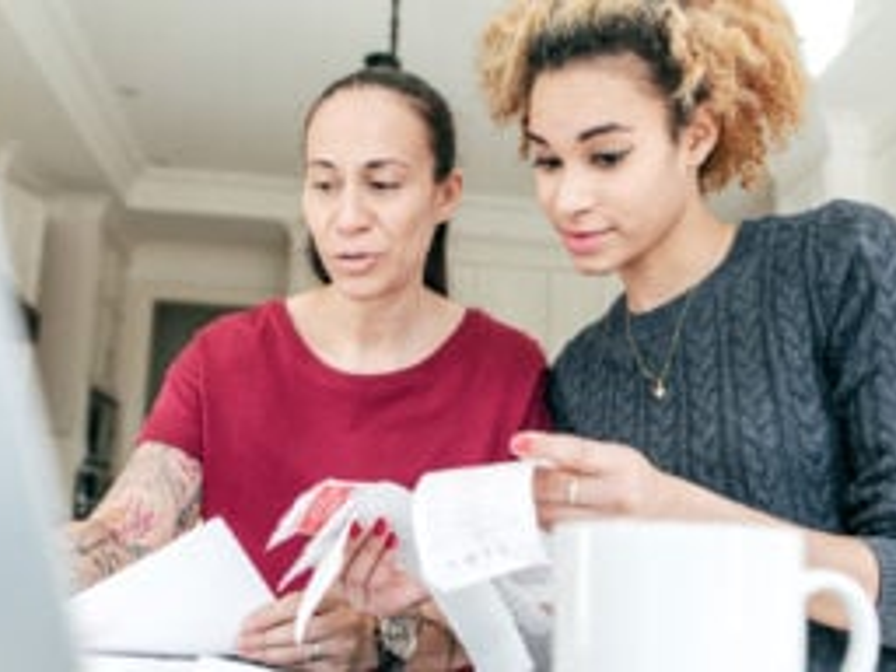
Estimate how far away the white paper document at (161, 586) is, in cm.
82.2
